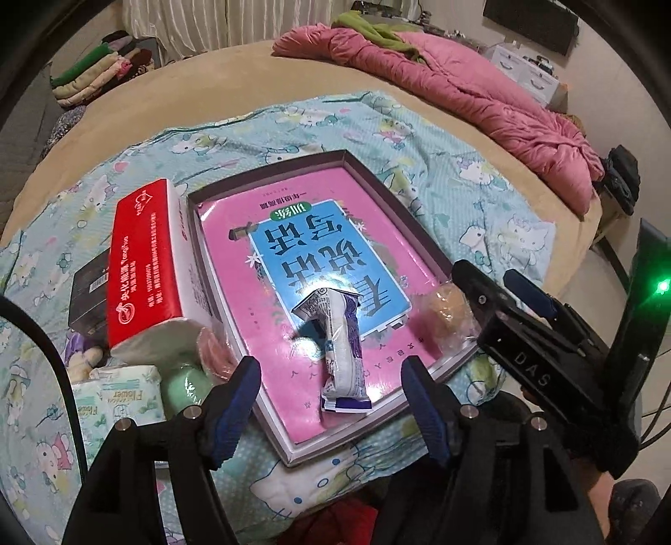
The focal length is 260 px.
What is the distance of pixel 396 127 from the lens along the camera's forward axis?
0.42m

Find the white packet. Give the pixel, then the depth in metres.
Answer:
(341,348), 0.185 metres

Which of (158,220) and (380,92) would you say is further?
(380,92)

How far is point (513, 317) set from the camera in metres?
0.11

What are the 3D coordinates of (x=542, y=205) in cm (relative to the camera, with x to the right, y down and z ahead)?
(43.5, -18.3, 38.0)

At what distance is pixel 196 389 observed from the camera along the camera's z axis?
164 mm

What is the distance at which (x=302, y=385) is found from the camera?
0.21 meters

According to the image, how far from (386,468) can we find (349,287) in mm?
181

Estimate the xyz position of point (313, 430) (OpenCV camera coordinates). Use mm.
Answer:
(-16, 110, 186)

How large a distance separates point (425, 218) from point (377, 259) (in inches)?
3.47

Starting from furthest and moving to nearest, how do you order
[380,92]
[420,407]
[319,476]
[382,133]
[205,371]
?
[380,92] > [382,133] > [319,476] > [205,371] > [420,407]

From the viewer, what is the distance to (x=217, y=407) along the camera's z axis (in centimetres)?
7.9

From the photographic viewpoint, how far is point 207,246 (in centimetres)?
25.6

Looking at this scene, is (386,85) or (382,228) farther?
(386,85)

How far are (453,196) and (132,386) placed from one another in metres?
0.44

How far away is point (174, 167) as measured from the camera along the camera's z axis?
1.100 feet

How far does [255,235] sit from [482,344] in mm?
243

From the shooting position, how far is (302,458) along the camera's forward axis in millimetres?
156
